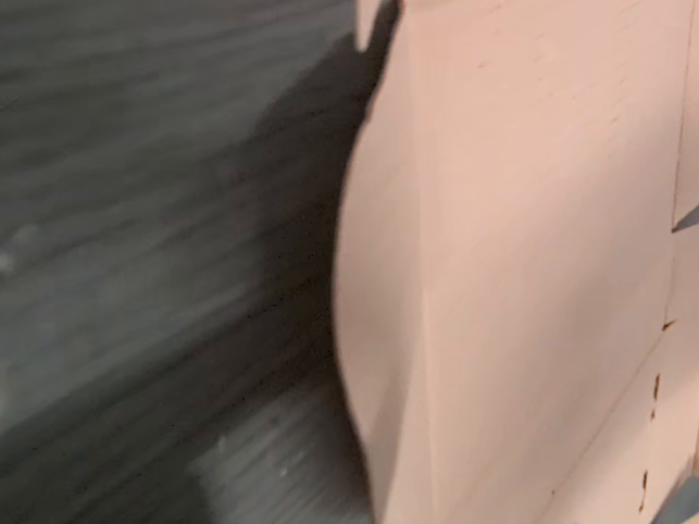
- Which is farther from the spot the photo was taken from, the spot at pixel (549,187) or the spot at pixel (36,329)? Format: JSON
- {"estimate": "spot at pixel (549,187)"}
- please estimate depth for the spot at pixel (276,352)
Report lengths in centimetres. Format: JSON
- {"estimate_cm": 10.5}
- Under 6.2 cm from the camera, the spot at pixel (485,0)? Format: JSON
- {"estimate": false}
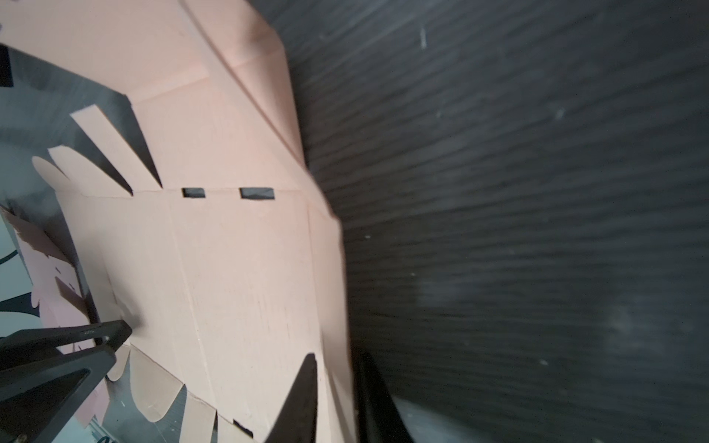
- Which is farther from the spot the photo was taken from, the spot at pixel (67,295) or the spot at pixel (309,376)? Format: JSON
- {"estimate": "spot at pixel (67,295)"}
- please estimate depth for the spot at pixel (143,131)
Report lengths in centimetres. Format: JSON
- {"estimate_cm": 11.8}
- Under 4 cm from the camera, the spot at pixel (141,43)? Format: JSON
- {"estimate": false}
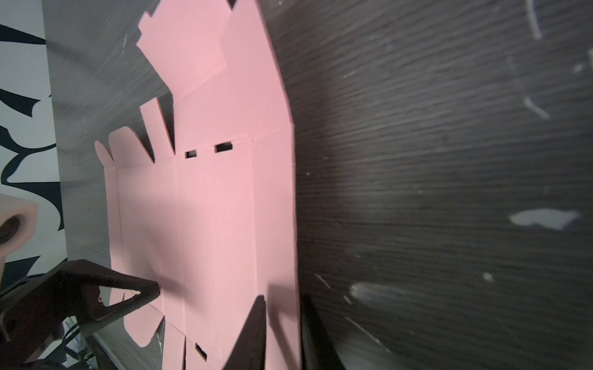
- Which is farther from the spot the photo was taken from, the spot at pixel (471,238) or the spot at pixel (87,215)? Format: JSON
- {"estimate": "spot at pixel (87,215)"}
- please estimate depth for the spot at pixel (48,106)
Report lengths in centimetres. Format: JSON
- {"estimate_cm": 51.8}
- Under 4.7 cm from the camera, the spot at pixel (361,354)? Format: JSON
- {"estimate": false}
